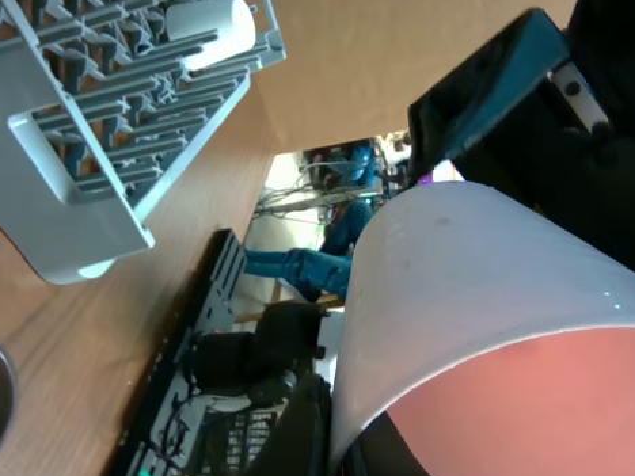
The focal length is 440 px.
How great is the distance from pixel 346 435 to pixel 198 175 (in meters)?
0.56

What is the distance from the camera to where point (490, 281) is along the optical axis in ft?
0.22

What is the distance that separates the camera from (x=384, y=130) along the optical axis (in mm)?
869

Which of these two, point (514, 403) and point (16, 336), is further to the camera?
point (16, 336)

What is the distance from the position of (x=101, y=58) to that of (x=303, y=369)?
34.9cm

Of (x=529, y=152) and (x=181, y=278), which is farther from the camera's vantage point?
(x=181, y=278)

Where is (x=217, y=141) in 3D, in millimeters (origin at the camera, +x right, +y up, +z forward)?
(-147, 142, 655)

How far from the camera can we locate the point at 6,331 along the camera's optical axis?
0.31 m

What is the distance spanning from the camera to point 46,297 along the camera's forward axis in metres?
0.34

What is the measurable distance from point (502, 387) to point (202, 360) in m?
0.39

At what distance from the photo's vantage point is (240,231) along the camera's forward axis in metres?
0.70

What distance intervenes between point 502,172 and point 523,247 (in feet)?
0.41

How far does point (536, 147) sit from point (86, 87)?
15.46 inches

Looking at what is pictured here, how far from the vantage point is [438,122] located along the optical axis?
0.17 meters

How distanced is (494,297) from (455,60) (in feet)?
2.65

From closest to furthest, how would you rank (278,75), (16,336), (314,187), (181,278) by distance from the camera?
(16,336) < (181,278) < (278,75) < (314,187)

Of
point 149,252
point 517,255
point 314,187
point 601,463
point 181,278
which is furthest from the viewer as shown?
point 314,187

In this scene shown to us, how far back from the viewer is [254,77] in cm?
83.0

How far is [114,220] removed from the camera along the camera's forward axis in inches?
11.82

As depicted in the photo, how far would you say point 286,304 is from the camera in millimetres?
447

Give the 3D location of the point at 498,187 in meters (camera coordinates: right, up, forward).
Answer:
(0.080, 0.022, 0.191)

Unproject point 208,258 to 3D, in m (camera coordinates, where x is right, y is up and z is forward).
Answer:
(-0.144, -0.027, 0.586)

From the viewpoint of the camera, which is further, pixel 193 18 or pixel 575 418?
pixel 193 18
